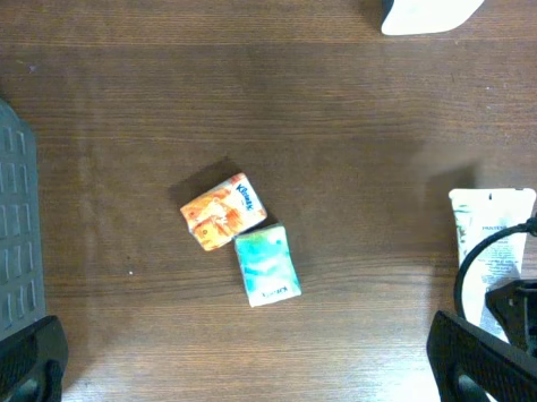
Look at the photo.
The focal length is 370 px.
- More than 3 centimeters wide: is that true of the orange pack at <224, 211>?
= yes
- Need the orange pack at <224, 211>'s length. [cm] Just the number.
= 7.5
